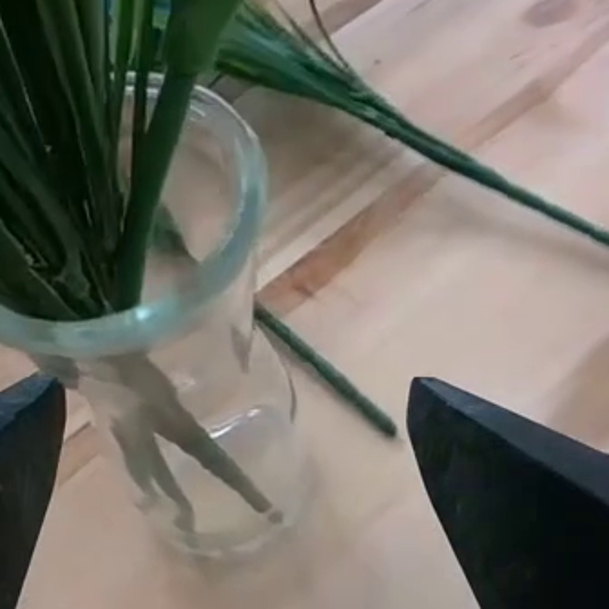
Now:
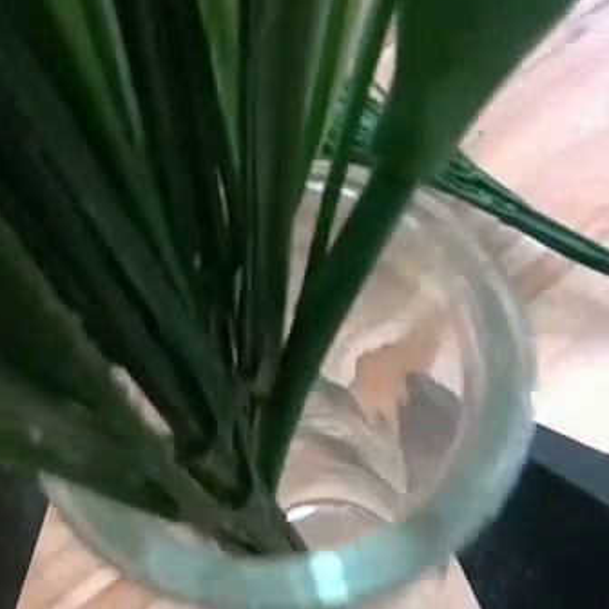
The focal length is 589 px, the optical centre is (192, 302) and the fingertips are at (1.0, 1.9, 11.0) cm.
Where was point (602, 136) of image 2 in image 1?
[478, 64]
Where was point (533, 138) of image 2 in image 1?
[422, 66]
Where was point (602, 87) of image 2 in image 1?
[482, 22]
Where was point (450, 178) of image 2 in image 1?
[346, 98]
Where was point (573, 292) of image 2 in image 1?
[444, 196]
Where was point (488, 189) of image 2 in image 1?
[375, 106]
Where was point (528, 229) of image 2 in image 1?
[407, 141]
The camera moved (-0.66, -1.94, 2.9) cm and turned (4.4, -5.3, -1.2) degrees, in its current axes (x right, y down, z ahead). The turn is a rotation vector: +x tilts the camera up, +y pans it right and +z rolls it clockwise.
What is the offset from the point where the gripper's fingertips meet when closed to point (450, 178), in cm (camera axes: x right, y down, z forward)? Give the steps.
Same point in image 1: (346, 98)
Lens distortion: small
Corrected for the turn = (346, 98) rotated by (-4.4, 5.3, 1.2) degrees = (405, 146)
Parallax in x = 405 - 450 = -45 px
Pixels from centre = 405 - 192 = 213 px
Depth = (focal length · move right - pixels from centre · move ahead) / parallax = (589 · (-0.66) - 213 · 2.9) / (-45) = (-388.74 - 617.7) / (-45) = -1006.44 / (-45) = 22.4 cm
Right of the camera = (x - centre x) · depth / focal length = (450 - 192) · 22.4 / 589 = 9.8 cm
Down from the camera = (y - centre y) · depth / focal length = (178 - 302) · 22.4 / 589 = -4.7 cm
From the fingertips = (right, down, depth) - fingertips = (9.8, -4.7, 22.4) - (1.0, 1.9, 11.0) = (8.8, -6.6, 11.4) cm
Between the fingers? no
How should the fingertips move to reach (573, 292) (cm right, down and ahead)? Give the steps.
Same point in image 1: (444, 196)
Lens distortion: small
Corrected for the turn = (444, 196) rotated by (-4.4, 5.3, 1.2) degrees = (510, 244)
Parallax in x = 510 - 573 = -63 px
Pixels from centre = 510 - 192 = 318 px
Depth = (focal length · move right - pixels from centre · move ahead) / parallax = (589 · (-0.66) - 318 · 2.9) / (-63) = (-388.74 - 922.2) / (-63) = -1310.94 / (-63) = 20.8 cm
Right of the camera ≈ 13.6 cm
Down from the camera ≈ -0.3 cm
From the fingertips = (right, down, depth) - fingertips = (13.6, -0.3, 20.8) - (1.0, 1.9, 11.0) = (12.6, -2.2, 9.8) cm
Between the fingers? no
